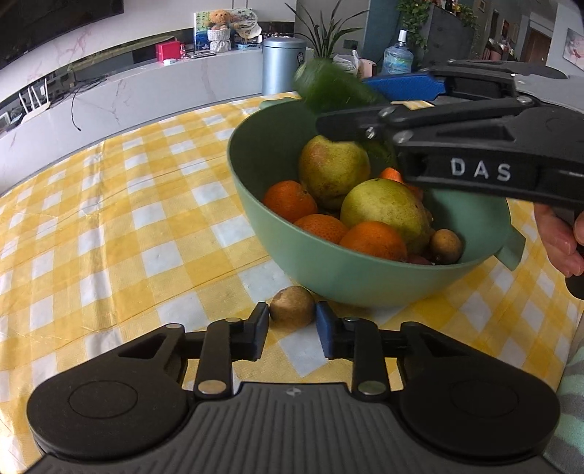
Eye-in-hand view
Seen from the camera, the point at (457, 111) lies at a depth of 2.6 in.
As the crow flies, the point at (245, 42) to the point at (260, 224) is 72.0 in.
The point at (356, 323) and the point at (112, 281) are 7.1 in apart.
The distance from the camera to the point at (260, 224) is 5.3 in.
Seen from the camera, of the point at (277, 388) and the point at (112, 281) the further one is the point at (112, 281).
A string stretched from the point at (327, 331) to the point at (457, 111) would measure 3.7 in.
